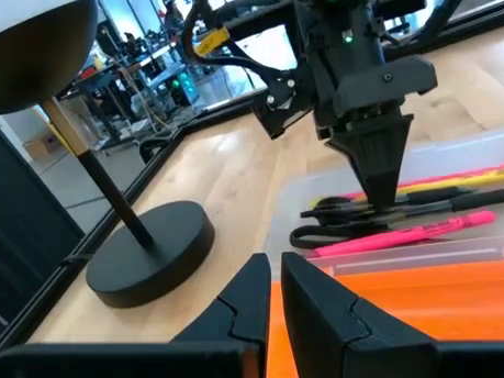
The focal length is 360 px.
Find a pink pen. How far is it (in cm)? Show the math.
Pixel: (415, 234)
Opposite edges: (312, 256), (494, 216)
Size in the image = sqrt((494 - 312)**2 + (256 - 216)**2) = 186 px
Actual size ~ 13.6 cm
Depth = focal length * actual size / size in the image = 360 * 13.6 / 186 = 26.3 cm
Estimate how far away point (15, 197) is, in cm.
210.1
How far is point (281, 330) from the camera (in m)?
0.255
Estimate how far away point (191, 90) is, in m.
4.430
